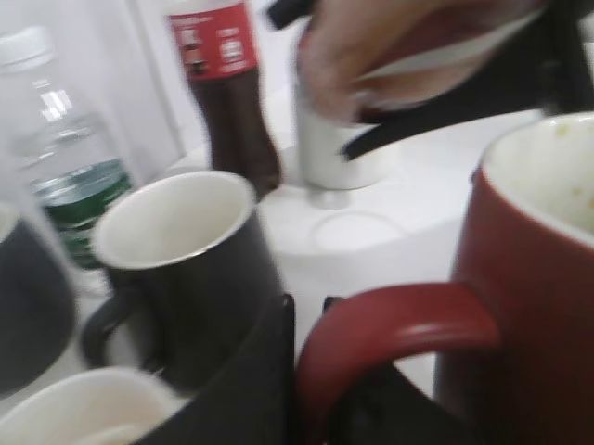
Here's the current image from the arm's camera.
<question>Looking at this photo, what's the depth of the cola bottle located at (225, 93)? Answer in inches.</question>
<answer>Approximately 12.9 inches.</answer>
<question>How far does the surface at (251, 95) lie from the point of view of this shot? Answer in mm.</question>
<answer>Approximately 340 millimeters.</answer>
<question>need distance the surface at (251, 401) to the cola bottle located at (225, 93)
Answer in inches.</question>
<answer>Approximately 11.2 inches.</answer>
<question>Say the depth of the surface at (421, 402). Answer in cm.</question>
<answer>Approximately 7.2 centimeters.</answer>
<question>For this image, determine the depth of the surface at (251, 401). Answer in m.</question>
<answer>Approximately 0.072 meters.</answer>
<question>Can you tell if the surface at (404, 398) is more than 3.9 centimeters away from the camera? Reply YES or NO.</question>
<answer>YES.</answer>
